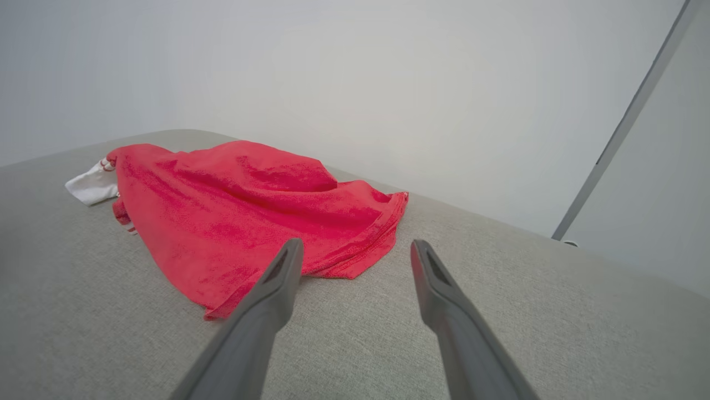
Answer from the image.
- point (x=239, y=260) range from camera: 222 millimetres.
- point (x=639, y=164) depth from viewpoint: 478 millimetres.
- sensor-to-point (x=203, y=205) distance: 267 millimetres.
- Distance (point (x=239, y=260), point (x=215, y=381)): 179 millimetres.
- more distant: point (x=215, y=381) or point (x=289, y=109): Point (x=289, y=109).
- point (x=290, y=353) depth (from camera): 196 millimetres.
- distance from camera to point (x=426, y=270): 89 millimetres.
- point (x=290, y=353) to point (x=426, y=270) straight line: 155 millimetres.
